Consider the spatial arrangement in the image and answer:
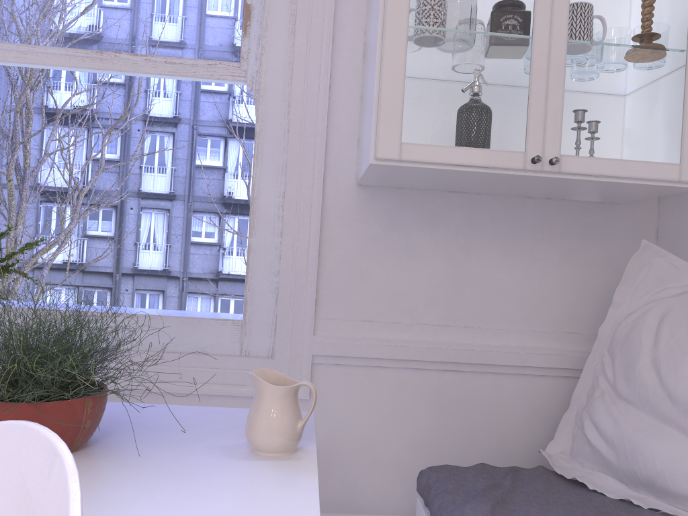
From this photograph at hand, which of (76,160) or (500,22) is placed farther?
(76,160)

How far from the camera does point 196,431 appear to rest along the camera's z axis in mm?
1267

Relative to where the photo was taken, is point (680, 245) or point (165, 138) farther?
point (165, 138)

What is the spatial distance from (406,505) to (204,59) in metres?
1.53

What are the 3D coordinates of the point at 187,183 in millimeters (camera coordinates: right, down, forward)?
(-1325, -630, 5053)

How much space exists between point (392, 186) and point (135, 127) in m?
3.87

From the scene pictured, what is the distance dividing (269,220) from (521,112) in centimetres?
79

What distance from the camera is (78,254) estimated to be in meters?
5.00

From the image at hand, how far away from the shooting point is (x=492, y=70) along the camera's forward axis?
1414 millimetres

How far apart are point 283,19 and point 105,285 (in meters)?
3.80

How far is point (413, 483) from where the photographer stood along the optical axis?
5.90ft

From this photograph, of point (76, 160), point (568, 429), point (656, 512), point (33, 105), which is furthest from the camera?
point (76, 160)

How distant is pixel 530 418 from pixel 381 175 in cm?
89

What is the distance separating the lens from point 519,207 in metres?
1.82

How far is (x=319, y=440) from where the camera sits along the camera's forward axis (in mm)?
1779

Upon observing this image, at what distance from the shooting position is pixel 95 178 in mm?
3416

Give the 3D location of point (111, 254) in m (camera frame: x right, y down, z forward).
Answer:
(-1.95, -0.03, 5.01)

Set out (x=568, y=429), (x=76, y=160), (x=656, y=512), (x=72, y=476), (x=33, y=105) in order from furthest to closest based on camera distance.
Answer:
(x=76, y=160) → (x=33, y=105) → (x=568, y=429) → (x=656, y=512) → (x=72, y=476)

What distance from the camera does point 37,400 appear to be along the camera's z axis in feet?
3.52

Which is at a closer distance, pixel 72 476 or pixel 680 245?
pixel 72 476

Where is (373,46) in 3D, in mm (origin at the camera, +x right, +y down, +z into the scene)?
(74, -539, 1516)

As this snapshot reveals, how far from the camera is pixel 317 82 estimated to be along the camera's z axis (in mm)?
1777

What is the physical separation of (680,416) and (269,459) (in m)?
0.94
